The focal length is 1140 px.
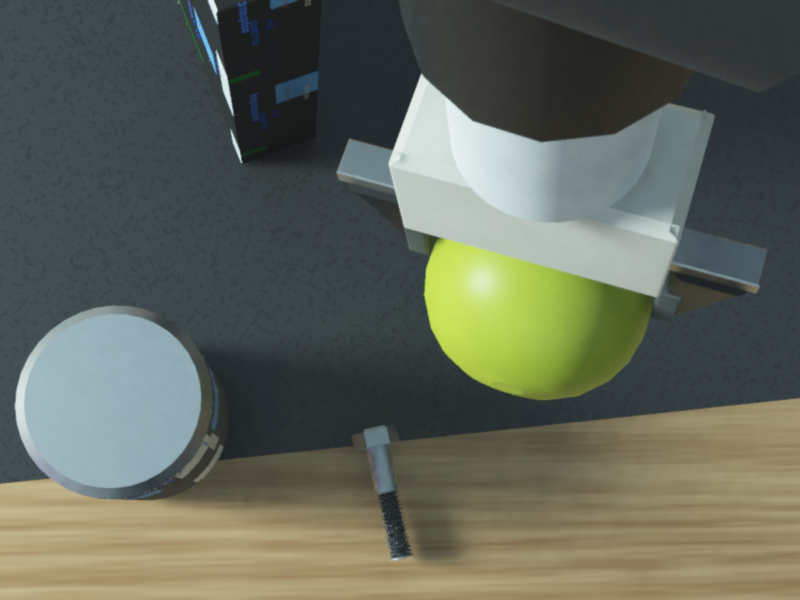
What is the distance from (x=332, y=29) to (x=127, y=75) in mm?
106

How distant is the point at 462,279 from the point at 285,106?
19.6 centimetres

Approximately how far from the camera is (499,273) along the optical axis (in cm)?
33.8

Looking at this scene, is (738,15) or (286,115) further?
(286,115)

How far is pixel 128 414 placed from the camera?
0.431 m

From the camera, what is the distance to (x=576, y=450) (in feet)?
1.823

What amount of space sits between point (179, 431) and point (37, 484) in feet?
0.446

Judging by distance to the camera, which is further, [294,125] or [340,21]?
[340,21]

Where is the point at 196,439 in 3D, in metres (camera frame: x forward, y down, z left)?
(0.433, 0.053, 0.077)

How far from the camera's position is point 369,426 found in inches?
21.57

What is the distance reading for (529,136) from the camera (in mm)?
211

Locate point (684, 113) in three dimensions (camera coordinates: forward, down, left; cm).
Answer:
(27.3, -4.5, -6.8)

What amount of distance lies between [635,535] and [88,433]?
0.269 m

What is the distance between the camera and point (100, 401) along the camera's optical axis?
431 millimetres

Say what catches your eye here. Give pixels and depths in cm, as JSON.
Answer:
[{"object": "can", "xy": [121, 406], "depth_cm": 43.1}]

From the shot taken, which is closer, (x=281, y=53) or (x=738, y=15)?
(x=738, y=15)

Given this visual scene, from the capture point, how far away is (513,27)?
0.177m

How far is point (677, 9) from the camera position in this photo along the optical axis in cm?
14.4
